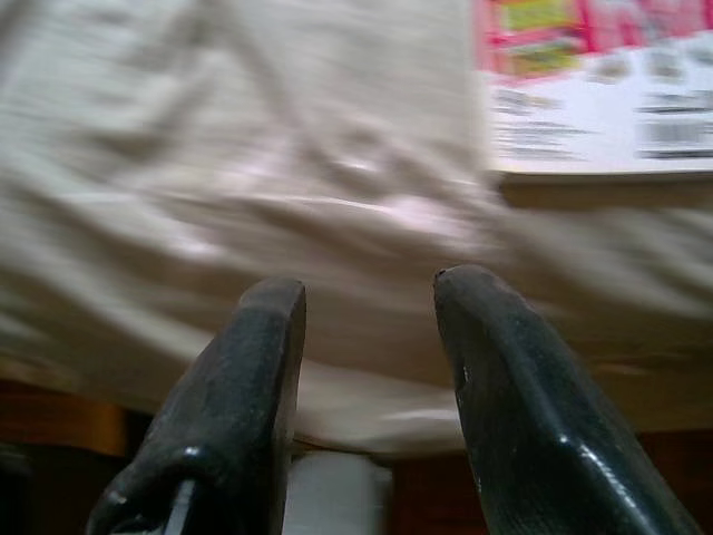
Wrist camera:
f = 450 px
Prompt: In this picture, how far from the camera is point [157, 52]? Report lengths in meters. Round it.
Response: Roughly 0.26 m.

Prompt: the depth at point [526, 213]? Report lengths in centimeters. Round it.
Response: Roughly 24 cm.

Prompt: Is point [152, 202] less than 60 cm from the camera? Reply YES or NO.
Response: YES

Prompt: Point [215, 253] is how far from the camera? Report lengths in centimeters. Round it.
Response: About 26 cm.

